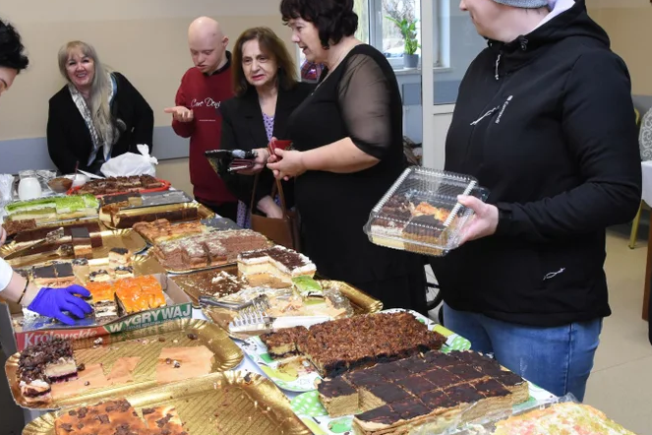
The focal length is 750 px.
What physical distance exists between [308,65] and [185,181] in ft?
4.46

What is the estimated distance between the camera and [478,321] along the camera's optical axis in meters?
1.97

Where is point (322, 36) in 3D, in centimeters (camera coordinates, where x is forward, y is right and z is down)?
(260, -1, -63)

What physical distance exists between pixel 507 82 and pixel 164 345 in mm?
1111

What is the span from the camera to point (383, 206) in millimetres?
2022

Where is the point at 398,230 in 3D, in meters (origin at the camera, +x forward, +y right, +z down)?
(1.89, 0.18, 0.03)

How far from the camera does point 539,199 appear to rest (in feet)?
5.89

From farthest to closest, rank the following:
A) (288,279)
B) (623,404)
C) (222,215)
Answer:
(222,215), (623,404), (288,279)

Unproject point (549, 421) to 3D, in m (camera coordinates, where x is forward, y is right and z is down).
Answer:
(1.34, 0.40, 0.37)

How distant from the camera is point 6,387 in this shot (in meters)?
3.78

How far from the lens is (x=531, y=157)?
1757 mm

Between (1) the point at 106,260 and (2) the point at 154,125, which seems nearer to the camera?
(1) the point at 106,260

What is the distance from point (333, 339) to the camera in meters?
1.80

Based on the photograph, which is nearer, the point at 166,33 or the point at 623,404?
the point at 623,404

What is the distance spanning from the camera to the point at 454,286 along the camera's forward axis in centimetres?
197

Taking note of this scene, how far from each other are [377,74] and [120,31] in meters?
3.19

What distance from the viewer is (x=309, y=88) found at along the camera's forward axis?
3.49m

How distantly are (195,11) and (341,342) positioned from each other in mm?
4114

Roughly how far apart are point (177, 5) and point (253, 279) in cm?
346

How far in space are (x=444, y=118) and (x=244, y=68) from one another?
11.4 feet

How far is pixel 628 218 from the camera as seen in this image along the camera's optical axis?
5.71 ft

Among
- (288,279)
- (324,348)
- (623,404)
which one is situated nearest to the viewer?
(324,348)
